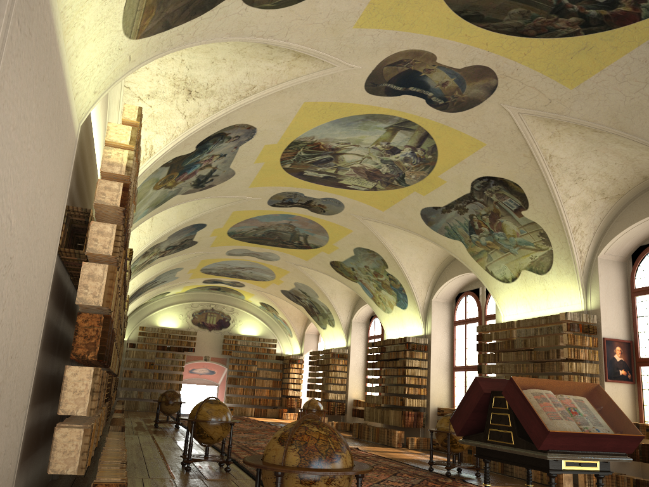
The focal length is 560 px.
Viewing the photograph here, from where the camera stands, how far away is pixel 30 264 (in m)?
4.35

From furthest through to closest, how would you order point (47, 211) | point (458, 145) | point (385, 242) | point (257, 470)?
point (385, 242), point (458, 145), point (257, 470), point (47, 211)

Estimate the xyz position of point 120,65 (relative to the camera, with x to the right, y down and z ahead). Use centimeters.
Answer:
(-219, -203, 602)

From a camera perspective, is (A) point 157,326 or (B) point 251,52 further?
(A) point 157,326

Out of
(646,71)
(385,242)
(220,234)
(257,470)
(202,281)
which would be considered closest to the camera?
(257,470)

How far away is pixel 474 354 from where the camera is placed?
63.3 feet

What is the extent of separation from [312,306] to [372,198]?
14.1 m

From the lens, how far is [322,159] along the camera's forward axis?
14411 millimetres

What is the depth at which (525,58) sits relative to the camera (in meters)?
9.61

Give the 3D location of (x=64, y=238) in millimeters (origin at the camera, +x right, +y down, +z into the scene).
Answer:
(-2996, -184, 6471)

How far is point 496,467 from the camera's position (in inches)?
549

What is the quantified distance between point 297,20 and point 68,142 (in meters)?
4.13

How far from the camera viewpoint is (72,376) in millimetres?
5788

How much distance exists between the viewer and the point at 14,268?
3.82 metres

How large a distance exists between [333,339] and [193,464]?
59.0ft

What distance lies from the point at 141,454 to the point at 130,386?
20.8 meters

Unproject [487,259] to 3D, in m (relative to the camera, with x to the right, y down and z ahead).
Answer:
(4.67, 0.12, 16.15)

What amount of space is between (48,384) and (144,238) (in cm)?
1074

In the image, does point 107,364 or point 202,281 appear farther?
point 202,281

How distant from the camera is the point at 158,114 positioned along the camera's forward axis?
32.8 feet

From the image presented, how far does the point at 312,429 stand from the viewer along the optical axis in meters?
5.37

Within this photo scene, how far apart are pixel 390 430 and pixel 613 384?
8.64 meters

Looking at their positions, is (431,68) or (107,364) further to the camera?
(431,68)
